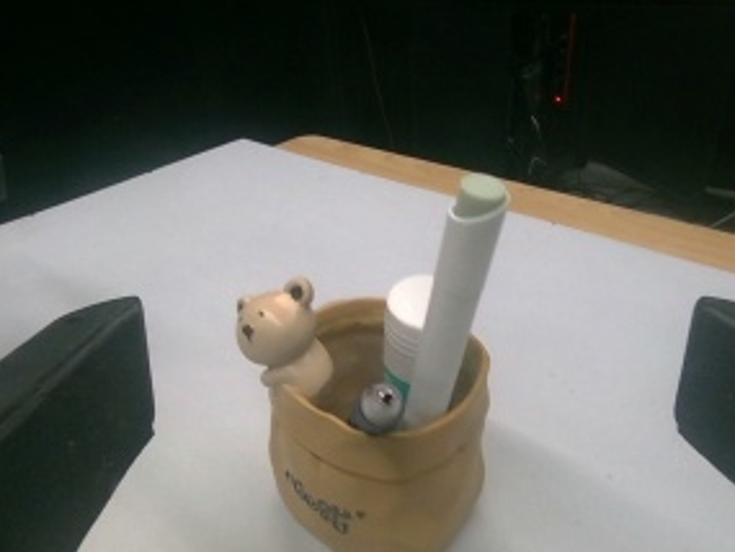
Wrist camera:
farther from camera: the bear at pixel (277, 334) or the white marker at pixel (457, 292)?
the bear

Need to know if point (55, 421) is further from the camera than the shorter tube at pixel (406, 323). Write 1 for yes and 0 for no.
0

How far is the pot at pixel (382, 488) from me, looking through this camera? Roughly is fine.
17cm

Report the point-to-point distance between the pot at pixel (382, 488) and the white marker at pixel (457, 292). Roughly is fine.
8cm

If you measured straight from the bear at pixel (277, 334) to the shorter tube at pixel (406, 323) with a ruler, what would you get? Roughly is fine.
4cm

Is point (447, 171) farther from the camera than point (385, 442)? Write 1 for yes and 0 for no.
1

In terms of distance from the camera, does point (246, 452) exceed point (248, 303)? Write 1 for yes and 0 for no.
1

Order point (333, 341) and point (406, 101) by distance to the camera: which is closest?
point (333, 341)

